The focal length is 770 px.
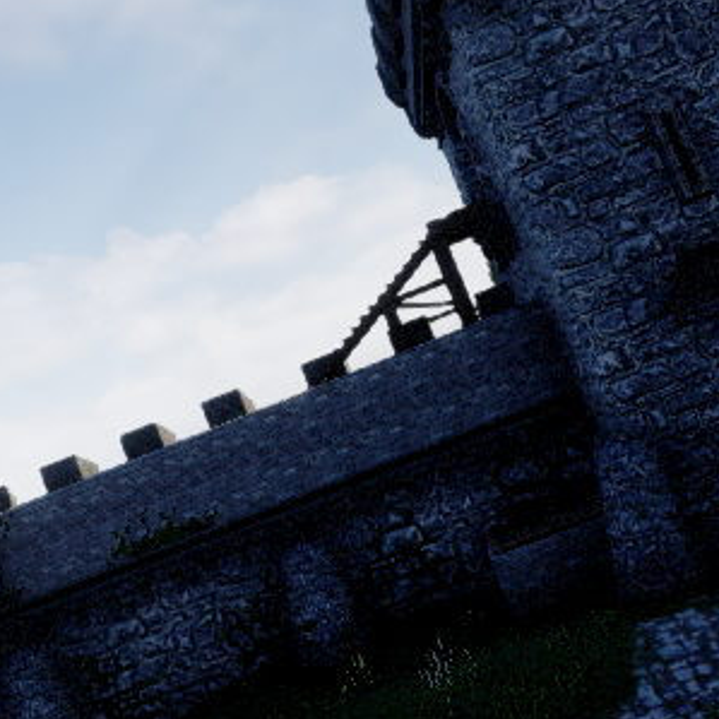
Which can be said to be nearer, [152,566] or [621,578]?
[621,578]

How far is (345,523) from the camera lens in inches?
816

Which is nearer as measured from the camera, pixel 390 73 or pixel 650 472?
pixel 650 472

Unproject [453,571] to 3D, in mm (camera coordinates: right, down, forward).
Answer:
(2465, 5652, 20626)

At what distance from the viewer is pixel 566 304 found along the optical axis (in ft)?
56.9

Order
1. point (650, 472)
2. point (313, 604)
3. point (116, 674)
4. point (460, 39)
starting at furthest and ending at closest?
point (116, 674)
point (313, 604)
point (460, 39)
point (650, 472)

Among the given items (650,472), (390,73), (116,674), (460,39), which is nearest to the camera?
(650,472)

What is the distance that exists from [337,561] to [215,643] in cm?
417

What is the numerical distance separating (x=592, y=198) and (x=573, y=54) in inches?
127

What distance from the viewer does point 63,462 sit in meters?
25.5

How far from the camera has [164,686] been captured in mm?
21179

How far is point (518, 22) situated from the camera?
678 inches

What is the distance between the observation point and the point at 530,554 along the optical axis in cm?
1811

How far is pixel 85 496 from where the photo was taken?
68.8 feet

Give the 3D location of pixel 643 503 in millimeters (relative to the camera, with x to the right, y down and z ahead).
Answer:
(5892, 3016, 16259)

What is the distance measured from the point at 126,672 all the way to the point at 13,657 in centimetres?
308

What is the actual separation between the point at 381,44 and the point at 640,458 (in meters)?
15.4

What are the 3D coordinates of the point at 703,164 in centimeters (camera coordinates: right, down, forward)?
(734, -417, 1673)

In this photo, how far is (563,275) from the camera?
1712cm

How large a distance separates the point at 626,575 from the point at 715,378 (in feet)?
15.1

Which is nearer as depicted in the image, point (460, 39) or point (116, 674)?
point (460, 39)

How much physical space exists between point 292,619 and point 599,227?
12417 millimetres

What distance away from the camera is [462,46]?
17.5m
